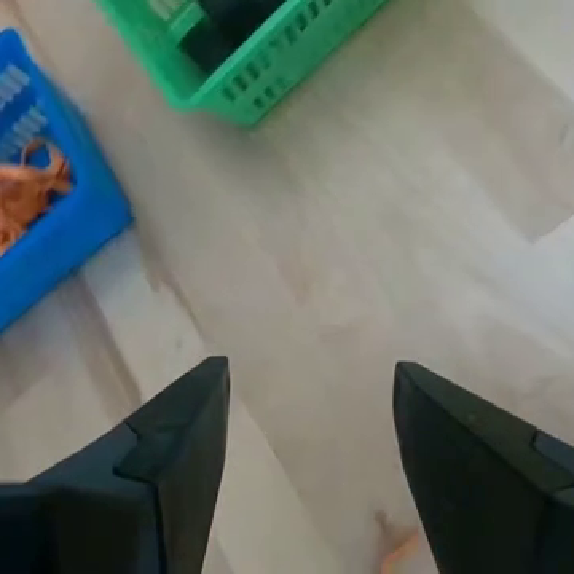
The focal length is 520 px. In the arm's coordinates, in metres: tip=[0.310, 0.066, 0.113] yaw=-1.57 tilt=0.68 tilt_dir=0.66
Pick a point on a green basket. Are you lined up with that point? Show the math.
Green basket: at (313, 24)
Spot straight below the gripper: (419, 376)
Gap right in the picture ≈ -0.030 m
Gap up in the picture ≈ 0.146 m
Picture right, in the arm's axes = (cos(yaw), sin(yaw)) = (cos(-1.57), sin(-1.57)) = (0.001, -1.000)
Picture up, in the arm's axes = (-sin(yaw), cos(yaw)) = (1.000, 0.001)
Move = gap right * picture right + gap up * picture up = -0.030 * (0.001, -1.000) + 0.146 * (1.000, 0.001) = (0.146, 0.030) m
Target = tip + move = (0.310, 0.066) + (0.146, 0.030) = (0.456, 0.096) m
Length of the move = sqrt(0.146^2 + 0.030^2) = 0.149 m
Lined up (within 0.02 m)? 0.149 >= 0.02, so no
